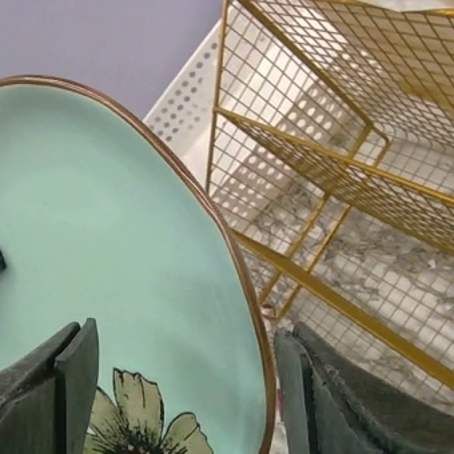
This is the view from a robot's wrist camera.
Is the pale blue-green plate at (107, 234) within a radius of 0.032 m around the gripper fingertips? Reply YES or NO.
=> NO
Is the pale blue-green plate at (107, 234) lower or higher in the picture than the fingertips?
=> higher
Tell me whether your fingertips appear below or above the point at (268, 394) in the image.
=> above
